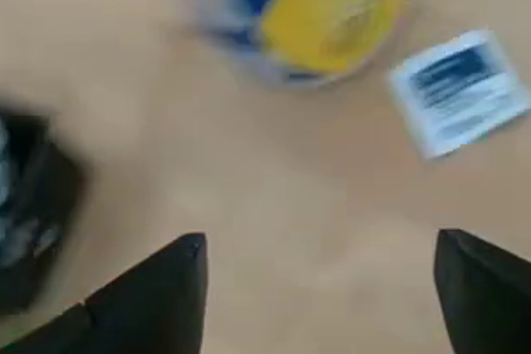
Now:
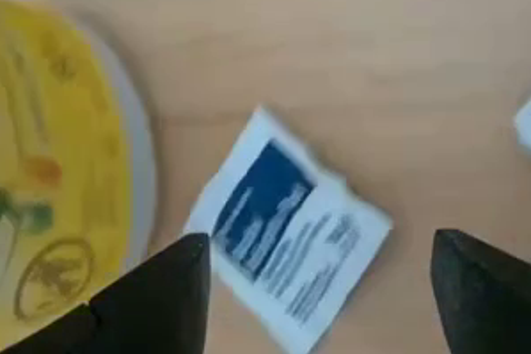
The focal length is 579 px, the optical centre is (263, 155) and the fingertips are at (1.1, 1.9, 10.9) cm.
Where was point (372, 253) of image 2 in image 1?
[516, 113]
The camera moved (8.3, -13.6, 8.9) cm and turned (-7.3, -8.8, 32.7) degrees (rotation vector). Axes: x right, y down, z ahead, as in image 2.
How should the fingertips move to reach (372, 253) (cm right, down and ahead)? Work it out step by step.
Match in image 1: (516, 113)
Lens distortion: small
Without the rotation = (516, 113) rotated by (7.3, 8.8, -32.7) degrees = (542, -138)
Disparity in y = -138 - 253 = -391 px
Pixels from centre = -138 - 155 = -293 px
Depth = (focal length * move down - pixels from centre * move ahead) / disparity = (579 * (-13.6) - (-293) * 8.9) / (-391) = (-7874.4 - (-2607.7)) / (-391) = -5266.7 / (-391) = 13.5 cm
Right of the camera = (x - centre x) * depth / focal length = (372 - 263) * 13.5 / 579 = 2.5 cm
Down from the camera = (y - centre y) * depth / focal length = (253 - 155) * 13.5 / 579 = 2.3 cm
Offset = (right, down, depth) - fingertips = (2.5, 2.3, 13.5) - (1.1, 1.9, 10.9) = (1.4, 0.4, 2.6) cm
If I closed now, would that point be between the fingertips? no
